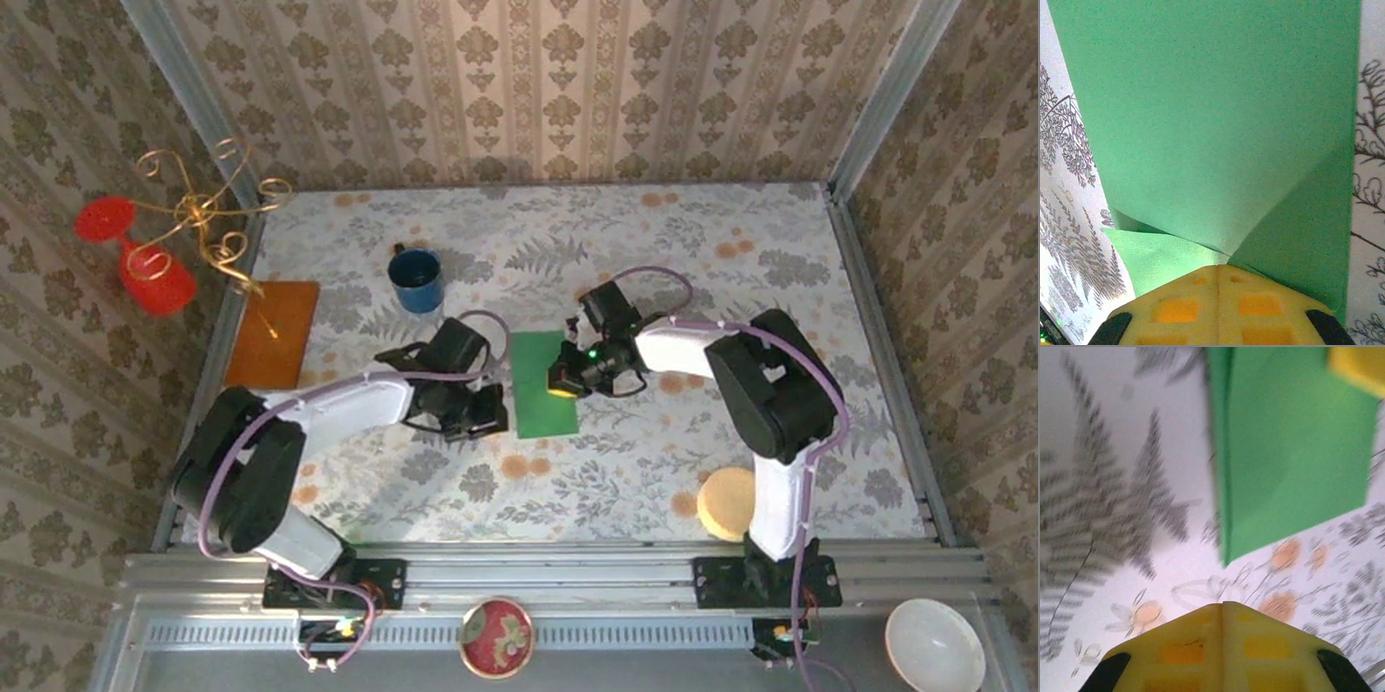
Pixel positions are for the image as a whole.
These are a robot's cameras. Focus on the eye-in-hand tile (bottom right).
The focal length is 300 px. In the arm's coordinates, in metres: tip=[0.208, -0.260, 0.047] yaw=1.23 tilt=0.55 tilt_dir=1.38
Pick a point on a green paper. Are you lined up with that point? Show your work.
Green paper: at (1291, 440)
Spot straight below the gripper: (1178, 567)
Error right in the picture ≈ 0.054 m
Error up in the picture ≈ 0.047 m
Picture right, in the arm's axes = (cos(yaw), sin(yaw)) = (cos(1.23), sin(1.23)) = (0.334, 0.942)
Picture up, in the arm's axes = (-sin(yaw), cos(yaw)) = (-0.942, 0.334)
Move = error right · picture right + error up · picture up = 0.054 · (0.334, 0.942) + 0.047 · (-0.942, 0.334) = (-0.026, 0.067) m
Goal = tip + move = (0.208, -0.260) + (-0.026, 0.067) = (0.182, -0.193) m
Distance to move = √((-0.026)² + 0.067²) = 0.072 m
Lined up (within 0.02 m)? 0.072 ≥ 0.02, so no
